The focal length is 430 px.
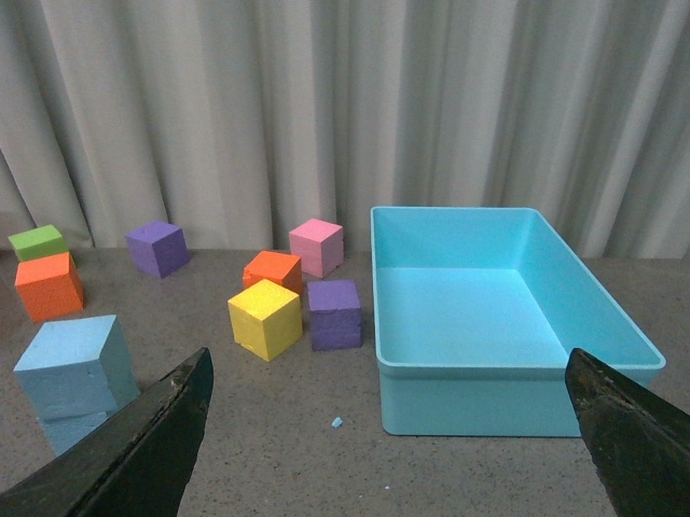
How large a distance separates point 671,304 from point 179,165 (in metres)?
0.758

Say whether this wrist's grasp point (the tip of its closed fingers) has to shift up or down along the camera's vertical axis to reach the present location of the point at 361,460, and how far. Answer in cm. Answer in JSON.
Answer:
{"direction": "down", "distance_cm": 15.4}

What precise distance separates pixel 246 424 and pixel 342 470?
0.346 feet

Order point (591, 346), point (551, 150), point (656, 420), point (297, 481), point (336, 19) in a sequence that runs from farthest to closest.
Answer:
point (551, 150), point (336, 19), point (591, 346), point (297, 481), point (656, 420)

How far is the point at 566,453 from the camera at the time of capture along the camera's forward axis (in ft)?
1.262

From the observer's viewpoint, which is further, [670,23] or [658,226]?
[658,226]

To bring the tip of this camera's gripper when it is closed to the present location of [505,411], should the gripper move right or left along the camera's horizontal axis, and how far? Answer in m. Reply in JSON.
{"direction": "right", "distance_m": 0.132}

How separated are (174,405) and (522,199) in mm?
740

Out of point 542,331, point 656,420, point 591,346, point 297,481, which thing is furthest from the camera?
point 542,331

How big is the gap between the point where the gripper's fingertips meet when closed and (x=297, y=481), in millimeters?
316

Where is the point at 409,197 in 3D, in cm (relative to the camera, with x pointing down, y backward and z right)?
(-11.0, -71.2, 10.5)

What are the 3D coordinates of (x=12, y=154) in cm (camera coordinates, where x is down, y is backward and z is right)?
(-16.4, -63.6, -49.8)

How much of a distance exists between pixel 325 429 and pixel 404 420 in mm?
79

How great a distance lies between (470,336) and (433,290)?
0.348 feet

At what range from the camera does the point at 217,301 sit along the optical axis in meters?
0.601

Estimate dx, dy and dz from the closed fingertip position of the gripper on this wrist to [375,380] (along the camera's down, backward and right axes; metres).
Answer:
(0.104, -0.364, 0.025)

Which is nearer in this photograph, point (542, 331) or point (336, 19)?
point (542, 331)

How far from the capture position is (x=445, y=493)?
13.95 inches

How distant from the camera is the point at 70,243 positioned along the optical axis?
2.394ft

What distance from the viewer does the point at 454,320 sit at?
0.553 m

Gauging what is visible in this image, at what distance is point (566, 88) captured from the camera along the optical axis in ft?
1.999

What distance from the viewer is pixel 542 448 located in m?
0.390

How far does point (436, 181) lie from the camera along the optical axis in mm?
721

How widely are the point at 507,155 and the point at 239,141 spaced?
42.3 centimetres

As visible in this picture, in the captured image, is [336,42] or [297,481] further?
[336,42]

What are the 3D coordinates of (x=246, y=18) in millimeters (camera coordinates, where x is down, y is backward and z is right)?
(-331, -575, -134)

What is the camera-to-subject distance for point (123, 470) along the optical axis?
6.6 cm
